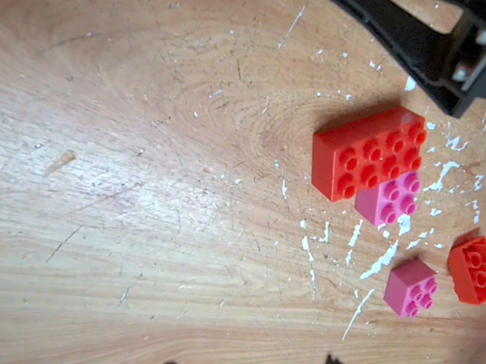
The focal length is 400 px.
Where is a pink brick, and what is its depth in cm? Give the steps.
Position in the image: (388, 196)
Opposite edges: (361, 214), (419, 189)
Size in the image = sqrt((419 - 361)^2 + (214 - 189)^2) = 63 px
Actual size: about 3.6 cm
Depth = focal length * actual size / size in the image = 400 * 3.6 / 63 = 22.9 cm
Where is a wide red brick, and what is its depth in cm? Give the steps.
Position in the image: (367, 157)
Opposite edges: (358, 119), (380, 185)
Size in the image = sqrt((380 - 358)^2 + (185 - 119)^2) = 70 px
Actual size: about 3.6 cm
Depth = focal length * actual size / size in the image = 400 * 3.6 / 70 = 20.6 cm
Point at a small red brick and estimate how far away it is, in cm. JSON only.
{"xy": [475, 270], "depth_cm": 34.3}
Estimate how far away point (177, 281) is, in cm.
21.1
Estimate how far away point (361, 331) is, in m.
0.328
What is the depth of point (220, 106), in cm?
17.9
